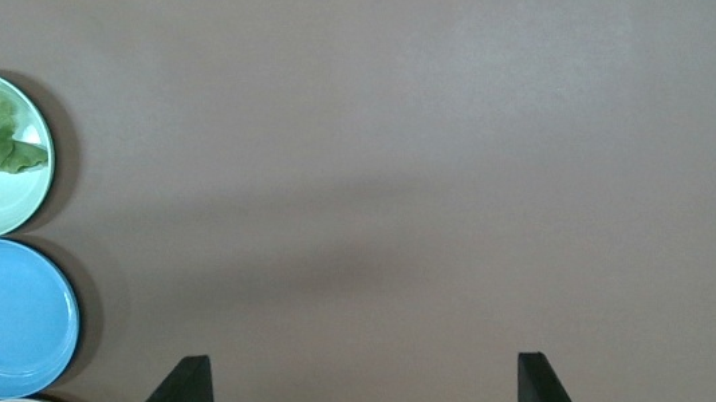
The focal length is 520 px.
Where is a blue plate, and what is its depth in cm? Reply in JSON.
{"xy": [24, 311], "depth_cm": 62.5}
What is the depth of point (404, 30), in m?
0.580
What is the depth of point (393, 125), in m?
0.590
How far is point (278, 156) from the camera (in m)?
0.600
